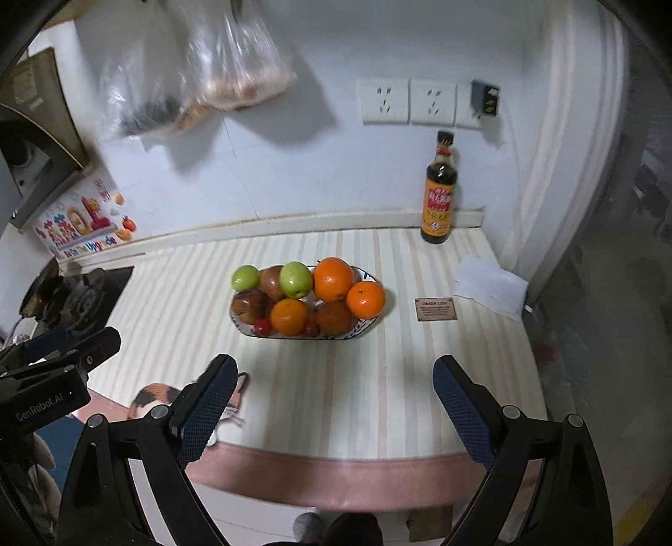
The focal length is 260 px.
Q: Could you estimate how far the bottle seen at (439, 191) is from the camera?
A: 44.3 cm
Q: What's the distance to pixel (310, 287) from the camera position?
A: 41.7 cm
Q: What depth would a depth sensor at the camera report for the fruit bowl seen at (235, 319)?
A: 44.2 cm
Q: From the camera's point of view, is pixel (230, 86) or pixel (505, 274) farther away?
A: Pixel (505, 274)
Q: Figure out the depth difference between pixel (511, 232) and the closer pixel (157, 109)
A: 17.9 cm
Q: Need depth of pixel (291, 277) from the camera.
A: 40.3 cm
Q: Please report the distance between the lens and pixel (199, 445).
A: 7.2 cm
Q: Estimate how far the bottle seen at (439, 191) lies from the fruit bowl seen at (235, 319) in the physical scene.
A: 44.6 cm
